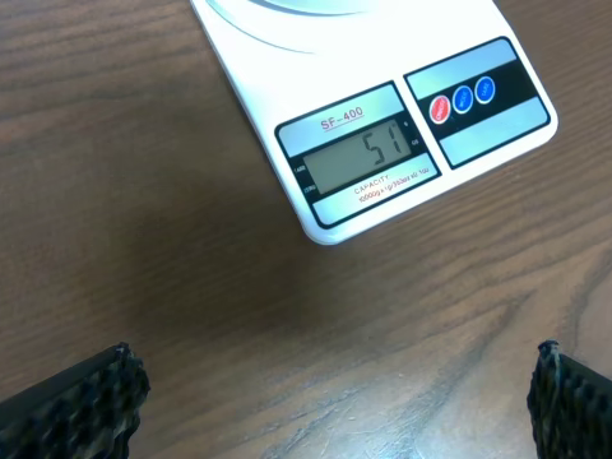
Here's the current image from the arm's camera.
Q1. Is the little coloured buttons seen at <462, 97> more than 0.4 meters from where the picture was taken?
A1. no

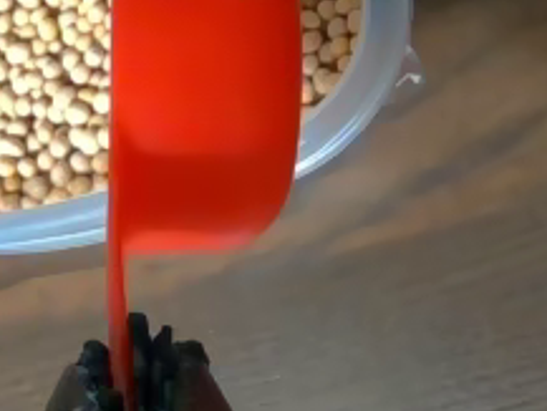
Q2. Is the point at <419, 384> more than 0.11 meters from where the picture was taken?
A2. yes

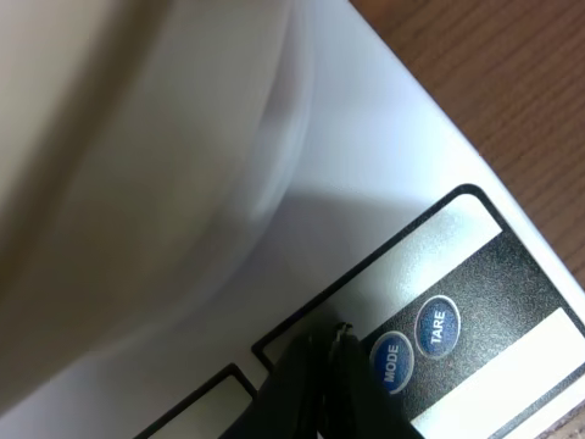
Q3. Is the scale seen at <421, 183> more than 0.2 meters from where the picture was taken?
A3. no

